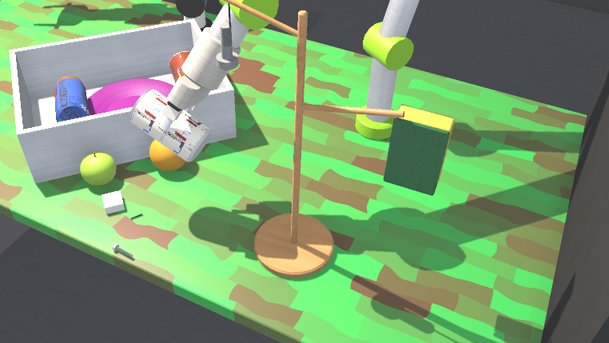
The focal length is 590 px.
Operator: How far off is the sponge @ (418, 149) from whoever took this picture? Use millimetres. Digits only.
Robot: 774
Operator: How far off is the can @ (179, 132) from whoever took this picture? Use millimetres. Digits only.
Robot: 927
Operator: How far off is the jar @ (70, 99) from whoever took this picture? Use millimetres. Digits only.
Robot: 1147
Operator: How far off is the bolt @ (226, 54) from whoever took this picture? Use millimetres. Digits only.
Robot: 798
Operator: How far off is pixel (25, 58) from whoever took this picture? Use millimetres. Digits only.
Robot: 1235
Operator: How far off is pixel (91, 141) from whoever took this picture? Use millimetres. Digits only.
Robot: 1090
